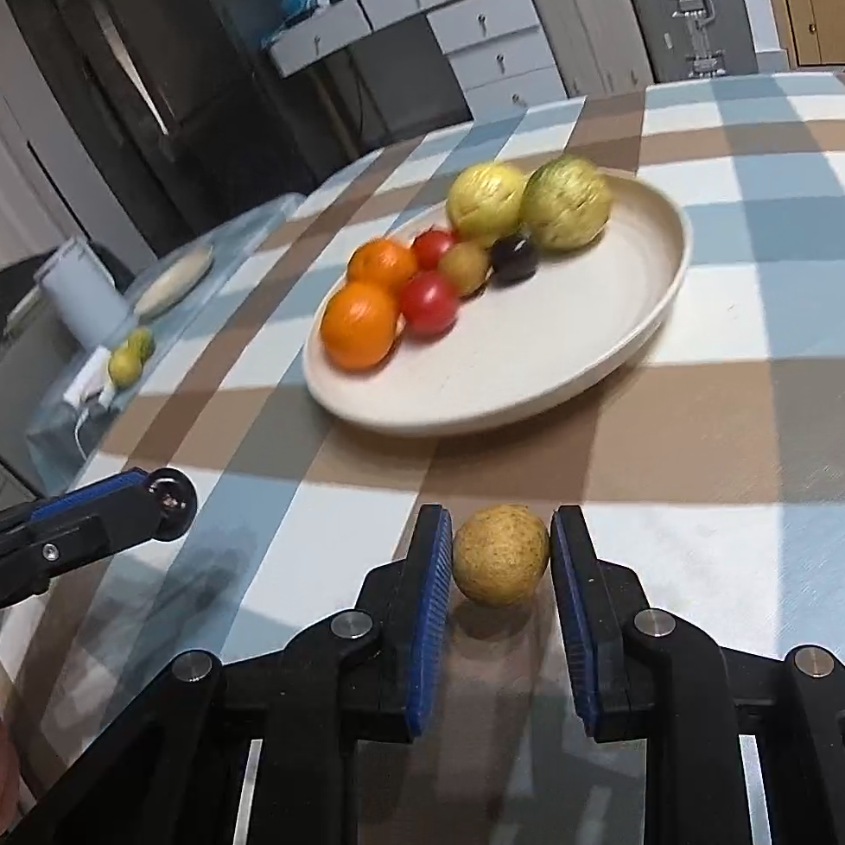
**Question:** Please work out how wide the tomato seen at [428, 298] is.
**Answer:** 1.0 inches

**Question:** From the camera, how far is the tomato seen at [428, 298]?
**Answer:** 8.9 inches

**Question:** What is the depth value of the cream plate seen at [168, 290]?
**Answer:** 29.3 inches

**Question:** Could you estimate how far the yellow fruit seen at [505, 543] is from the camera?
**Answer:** 4.4 inches

